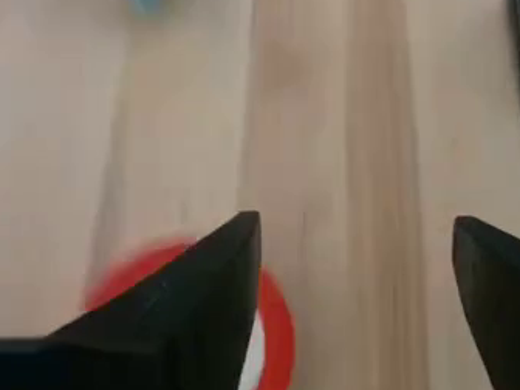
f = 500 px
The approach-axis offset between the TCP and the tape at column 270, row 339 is 25 mm.
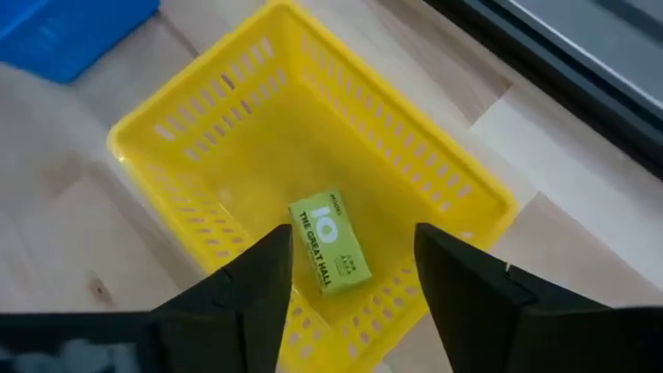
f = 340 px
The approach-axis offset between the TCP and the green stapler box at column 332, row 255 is 55 mm.
